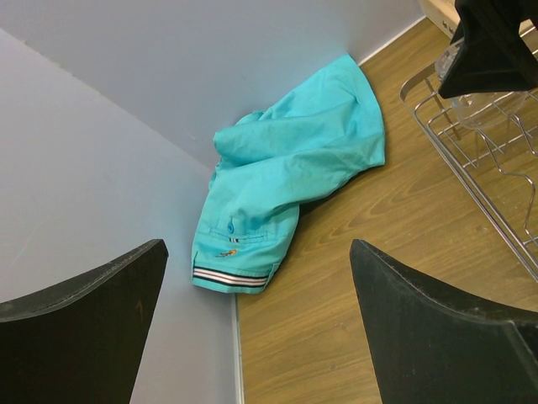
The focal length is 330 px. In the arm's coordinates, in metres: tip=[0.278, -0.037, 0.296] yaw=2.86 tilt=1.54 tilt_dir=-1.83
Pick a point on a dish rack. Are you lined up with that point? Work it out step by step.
Dish rack: pixel (493, 159)
Where the gripper would land, going straight down: (441, 361)
Error right in the image ≈ 0.123 m
Error up in the image ≈ 0.200 m
Image right, in the arm's axes = (cos(yaw), sin(yaw)) = (cos(2.86), sin(2.86)) = (-0.961, 0.278)
Image up, in the arm's axes = (-sin(yaw), cos(yaw)) = (-0.278, -0.961)
Move = error right × image right + error up × image up = 0.123 × (-0.961, 0.278) + 0.200 × (-0.278, -0.961) = (-0.174, -0.158) m
Target = tip + move = (0.278, -0.037) + (-0.174, -0.158) = (0.104, -0.195) m
Length of the move = √((-0.174)² + (-0.158)²) = 0.235 m
Lined up (within 0.02 m)? 0.235 ≥ 0.02, so no
